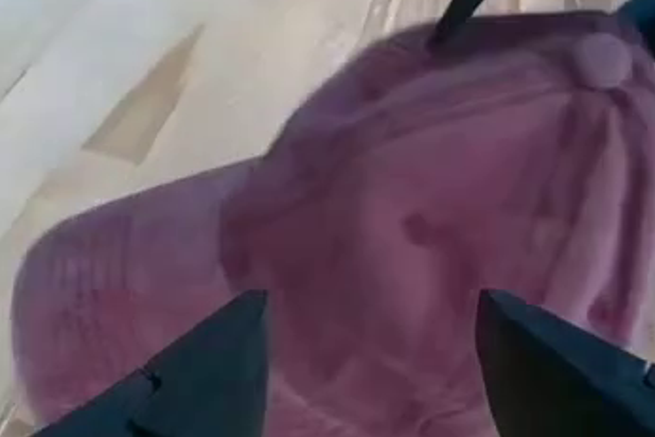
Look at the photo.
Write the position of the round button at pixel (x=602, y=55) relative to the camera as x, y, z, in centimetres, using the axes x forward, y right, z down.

(17.4, 7.9, -4.3)

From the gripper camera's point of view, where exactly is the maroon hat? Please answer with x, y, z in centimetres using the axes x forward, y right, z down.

(17.9, 3.8, -0.8)

